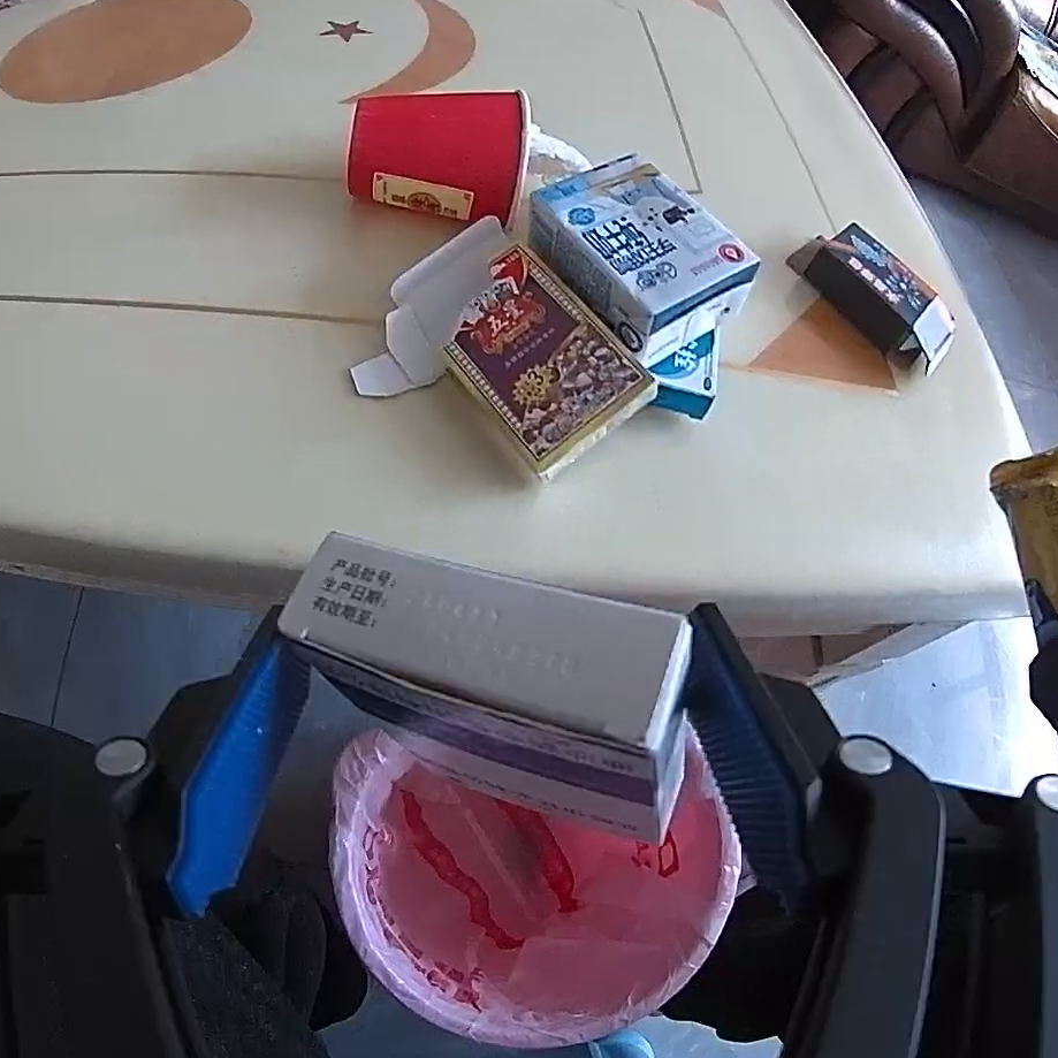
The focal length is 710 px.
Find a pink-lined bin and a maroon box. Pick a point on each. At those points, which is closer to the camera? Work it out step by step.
Pink-lined bin: pixel (535, 913), depth ~ 55.8 cm
Maroon box: pixel (545, 363), depth ~ 27.8 cm
Comparison: 27.8 < 55.8
Closer to the camera: maroon box
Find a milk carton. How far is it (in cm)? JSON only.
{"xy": [638, 245], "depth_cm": 28.0}
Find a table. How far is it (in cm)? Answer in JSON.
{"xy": [153, 349], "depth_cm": 28.8}
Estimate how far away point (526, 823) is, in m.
0.612
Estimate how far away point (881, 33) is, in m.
1.057
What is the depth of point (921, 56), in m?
1.080
